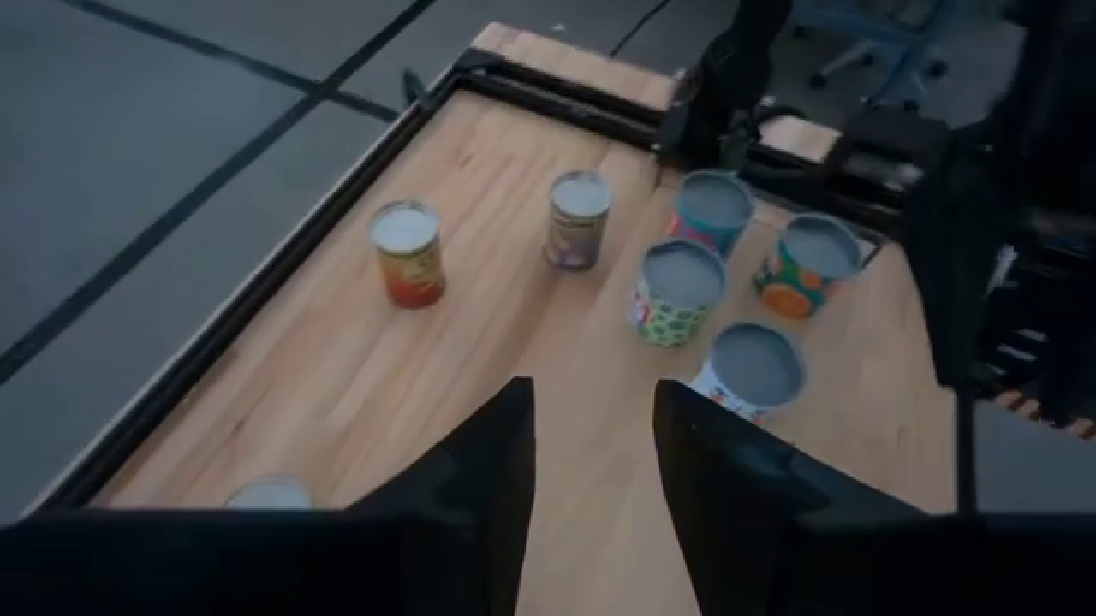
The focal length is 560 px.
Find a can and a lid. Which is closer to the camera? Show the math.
Can: at (405, 225), depth ~ 54.7 cm
Lid: at (759, 367), depth ~ 37.6 cm
Depths: 37.6 < 54.7
Closer: lid
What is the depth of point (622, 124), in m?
0.803
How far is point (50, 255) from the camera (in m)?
1.659
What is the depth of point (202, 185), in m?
1.881
